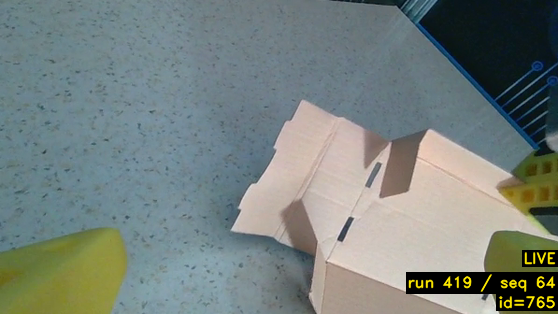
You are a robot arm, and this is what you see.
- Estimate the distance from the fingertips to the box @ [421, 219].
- about 8.1 inches
